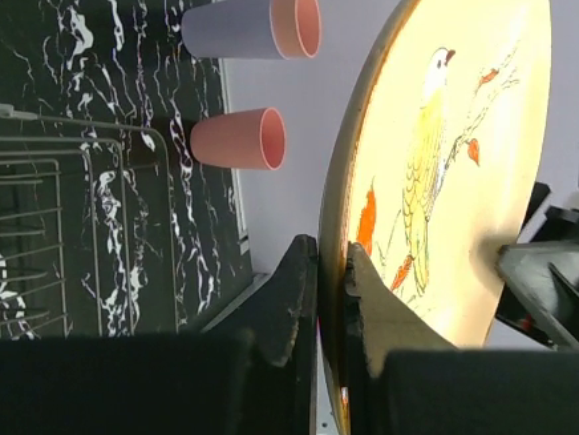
To centre the plate at (446, 144) in the next shot, should the wrist yaw left or right?
a. right b. left
-> a. right
If the photo is rotated 90 degrees clockwise, which ends up farther left: the lavender cup at (247, 24) or the pink cup at (234, 137)?
a. the pink cup b. the lavender cup
-> a. the pink cup
